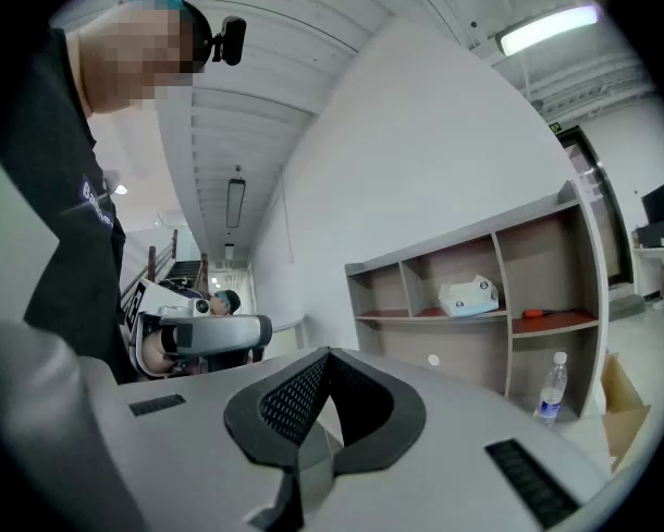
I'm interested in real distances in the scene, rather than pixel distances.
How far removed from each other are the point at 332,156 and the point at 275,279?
1.71 m

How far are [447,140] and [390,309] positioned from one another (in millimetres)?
776

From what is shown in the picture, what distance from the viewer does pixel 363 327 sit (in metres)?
0.80

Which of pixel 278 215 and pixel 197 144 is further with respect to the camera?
pixel 278 215

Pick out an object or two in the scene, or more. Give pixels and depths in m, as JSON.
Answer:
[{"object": "pack", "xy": [467, 295], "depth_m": 0.382}]

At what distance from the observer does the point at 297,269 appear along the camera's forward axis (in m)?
1.60

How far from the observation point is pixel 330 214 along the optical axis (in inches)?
44.03

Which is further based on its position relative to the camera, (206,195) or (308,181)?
(206,195)

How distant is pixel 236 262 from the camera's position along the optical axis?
4.37 m

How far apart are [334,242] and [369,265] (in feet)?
1.11

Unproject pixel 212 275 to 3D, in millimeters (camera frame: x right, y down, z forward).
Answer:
(-3359, 271, 4035)

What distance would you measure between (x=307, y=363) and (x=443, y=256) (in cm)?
63.6

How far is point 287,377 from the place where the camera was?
71 mm

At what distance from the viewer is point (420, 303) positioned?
58.1 centimetres

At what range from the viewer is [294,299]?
1.70 meters

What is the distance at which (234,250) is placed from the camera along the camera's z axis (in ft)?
12.42

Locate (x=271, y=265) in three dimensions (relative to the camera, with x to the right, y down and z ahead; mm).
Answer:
(-902, -7, 2368)

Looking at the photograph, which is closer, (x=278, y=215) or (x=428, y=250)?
(x=428, y=250)
